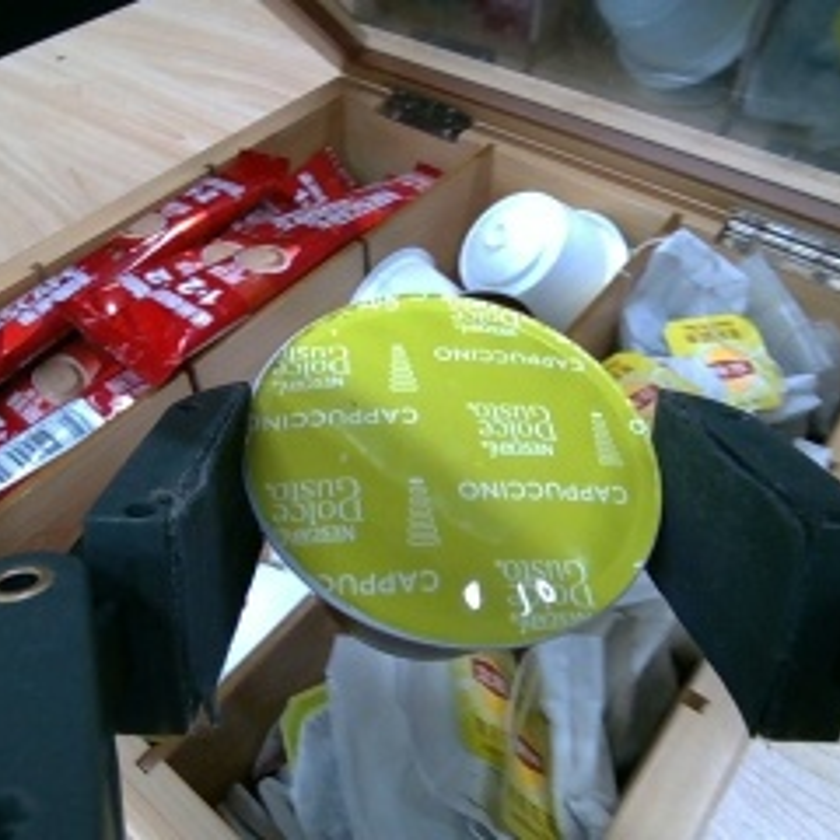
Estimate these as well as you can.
So how far away from us is the yellow-green cappuccino capsule in this picture, in m? Digits only.
Answer: 0.082
would the yellow-green cappuccino capsule be more than 0.07 metres across
Answer: Nope.
